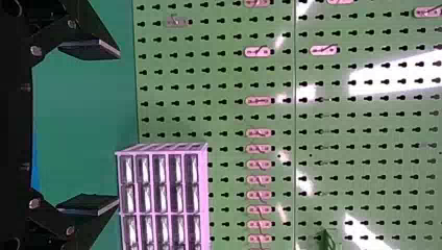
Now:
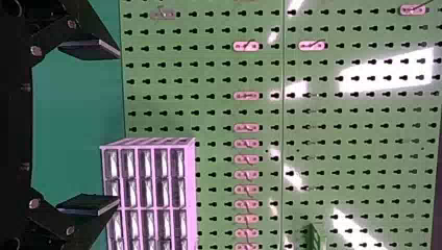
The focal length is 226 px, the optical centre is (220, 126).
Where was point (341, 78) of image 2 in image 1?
[354, 82]
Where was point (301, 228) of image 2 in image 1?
[315, 234]
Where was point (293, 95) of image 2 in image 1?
[305, 100]
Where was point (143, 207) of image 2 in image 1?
[157, 213]
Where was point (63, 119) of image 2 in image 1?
[82, 126]
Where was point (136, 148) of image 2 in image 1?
[150, 154]
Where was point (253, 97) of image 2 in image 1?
[265, 102]
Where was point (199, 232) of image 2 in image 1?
[212, 238]
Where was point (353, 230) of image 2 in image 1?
[369, 237]
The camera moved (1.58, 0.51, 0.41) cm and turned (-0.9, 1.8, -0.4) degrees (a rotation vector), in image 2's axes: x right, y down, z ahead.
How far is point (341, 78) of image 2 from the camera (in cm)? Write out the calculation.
In image 1: (354, 82)
Lens distortion: small
Without the rotation = (354, 82) rotated by (0.9, -1.8, 0.4) degrees = (345, 80)
Parallax in x = 345 − 341 = 4 px, too small to triangulate
Estimated depth ≈ 70.2 cm
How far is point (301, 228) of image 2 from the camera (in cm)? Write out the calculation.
In image 1: (315, 234)
Lens distortion: small
Without the rotation = (315, 234) rotated by (0.9, -1.8, 0.4) degrees = (305, 229)
Parallax in x = 305 − 301 = 4 px, too small to triangulate
Estimated depth ≈ 73.6 cm
